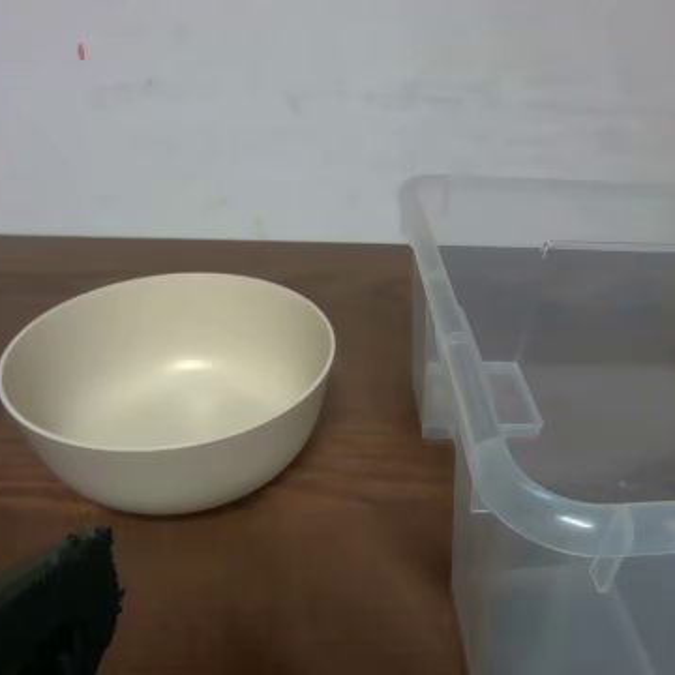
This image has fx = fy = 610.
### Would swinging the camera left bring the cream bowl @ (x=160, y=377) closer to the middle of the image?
yes

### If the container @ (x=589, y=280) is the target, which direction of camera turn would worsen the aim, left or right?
left

